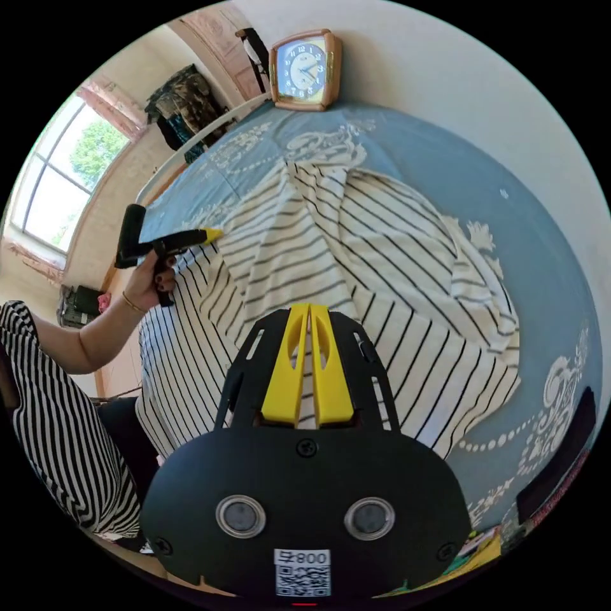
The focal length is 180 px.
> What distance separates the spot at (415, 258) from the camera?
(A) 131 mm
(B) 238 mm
B
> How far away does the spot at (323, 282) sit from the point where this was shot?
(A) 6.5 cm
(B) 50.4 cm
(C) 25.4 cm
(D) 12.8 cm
C
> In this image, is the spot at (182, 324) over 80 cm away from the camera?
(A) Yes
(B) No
B
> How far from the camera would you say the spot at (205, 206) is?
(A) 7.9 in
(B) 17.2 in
B
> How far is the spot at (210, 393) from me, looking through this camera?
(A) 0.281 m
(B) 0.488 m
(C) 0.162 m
A
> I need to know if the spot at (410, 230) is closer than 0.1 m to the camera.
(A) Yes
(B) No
B
